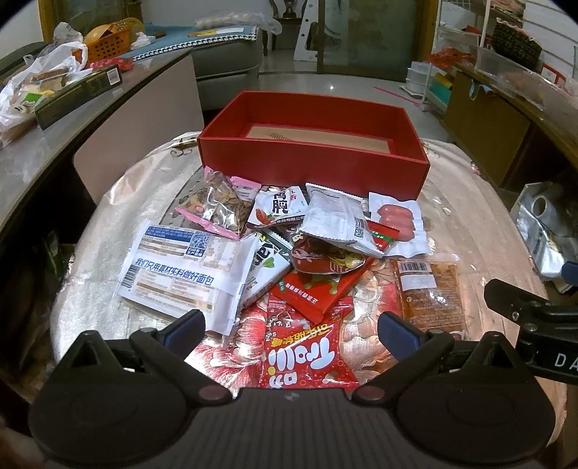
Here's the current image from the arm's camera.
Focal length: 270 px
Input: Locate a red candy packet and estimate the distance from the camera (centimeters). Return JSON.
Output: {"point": [305, 355], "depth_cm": 19.7}
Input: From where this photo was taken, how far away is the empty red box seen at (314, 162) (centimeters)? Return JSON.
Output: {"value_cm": 30.6}
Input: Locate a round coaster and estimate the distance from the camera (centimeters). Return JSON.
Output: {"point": null, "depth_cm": null}
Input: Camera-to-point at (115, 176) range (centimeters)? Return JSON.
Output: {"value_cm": 35.6}
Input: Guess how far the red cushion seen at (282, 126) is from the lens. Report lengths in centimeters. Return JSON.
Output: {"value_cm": null}
